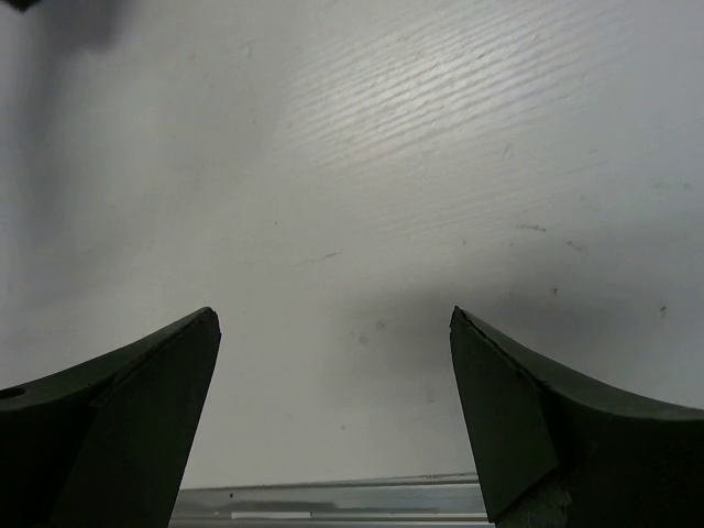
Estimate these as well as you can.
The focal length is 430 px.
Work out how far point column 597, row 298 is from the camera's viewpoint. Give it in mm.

224 mm

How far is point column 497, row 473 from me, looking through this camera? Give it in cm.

10.2 cm

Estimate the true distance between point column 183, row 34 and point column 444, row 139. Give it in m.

0.174 m

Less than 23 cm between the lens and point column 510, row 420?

Yes

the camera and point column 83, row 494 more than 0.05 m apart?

Yes

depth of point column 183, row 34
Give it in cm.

26.2 cm

